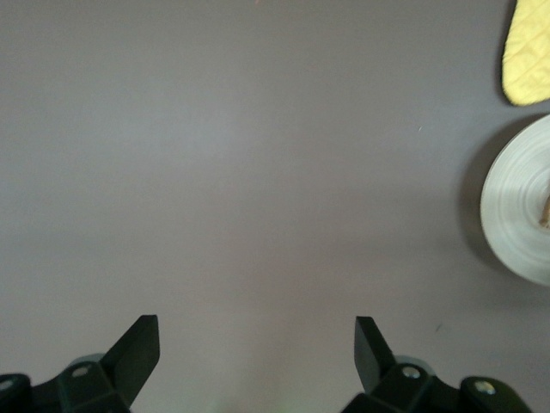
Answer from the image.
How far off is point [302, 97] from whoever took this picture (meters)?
I'd estimate 0.586 m.
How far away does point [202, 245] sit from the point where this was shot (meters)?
0.639 m, roughly.
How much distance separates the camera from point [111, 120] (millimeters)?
I'd say 615 mm.
